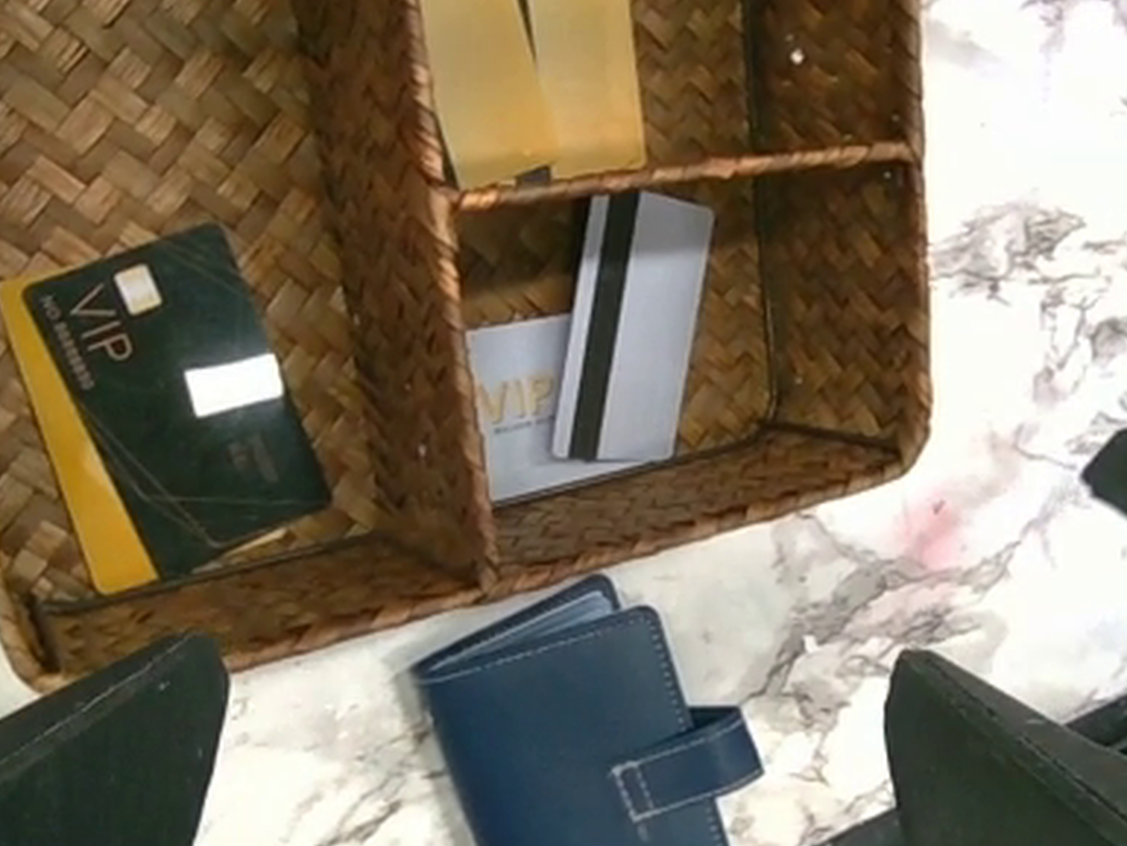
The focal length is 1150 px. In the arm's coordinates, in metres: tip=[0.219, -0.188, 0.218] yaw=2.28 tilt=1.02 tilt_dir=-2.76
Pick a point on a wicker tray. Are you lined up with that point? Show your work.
Wicker tray: at (118, 45)
Spot straight below the gripper: (300, 649)
Error right in the image ≈ -0.039 m
Error up in the image ≈ 0.152 m
Image right, in the arm's axes = (cos(yaw), sin(yaw)) = (cos(2.28), sin(2.28)) = (-0.651, 0.759)
Image up, in the arm's axes = (-sin(yaw), cos(yaw)) = (-0.759, -0.651)
Move = error right * image right + error up * image up = -0.039 * (-0.651, 0.759) + 0.152 * (-0.759, -0.651) = (-0.090, -0.129) m
Target = tip + move = (0.219, -0.188) + (-0.090, -0.129) = (0.129, -0.317) m
Length of the move = sqrt((-0.090)^2 + (-0.129)^2) = 0.157 m
Lined up (within 0.02 m)? 0.157 >= 0.02, so no
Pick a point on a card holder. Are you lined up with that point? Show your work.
Card holder: at (586, 768)
Spot straight below the gripper: (300, 649)
Error right in the image ≈ 0.097 m
Error up in the image ≈ -0.038 m
Image right, in the arm's axes = (cos(yaw), sin(yaw)) = (cos(2.28), sin(2.28)) = (-0.651, 0.759)
Image up, in the arm's axes = (-sin(yaw), cos(yaw)) = (-0.759, -0.651)
Move = error right * image right + error up * image up = 0.097 * (-0.651, 0.759) + (-0.038) * (-0.759, -0.651) = (-0.034, 0.098) m
Target = tip + move = (0.219, -0.188) + (-0.034, 0.098) = (0.185, -0.090) m
Length of the move = sqrt((-0.034)^2 + 0.098^2) = 0.104 m
Lined up (within 0.02 m)? 0.104 >= 0.02, so no
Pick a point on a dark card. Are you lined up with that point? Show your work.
Dark card: at (156, 338)
Spot straight below the gripper: (300, 649)
Error right in the image ≈ -0.026 m
Error up in the image ≈ 0.082 m
Image right, in the arm's axes = (cos(yaw), sin(yaw)) = (cos(2.28), sin(2.28)) = (-0.651, 0.759)
Image up, in the arm's axes = (-sin(yaw), cos(yaw)) = (-0.759, -0.651)
Move = error right * image right + error up * image up = -0.026 * (-0.651, 0.759) + 0.082 * (-0.759, -0.651) = (-0.045, -0.073) m
Target = tip + move = (0.219, -0.188) + (-0.045, -0.073) = (0.174, -0.261) m
Length of the move = sqrt((-0.045)^2 + (-0.073)^2) = 0.086 m
Lined up (within 0.02 m)? 0.086 >= 0.02, so no
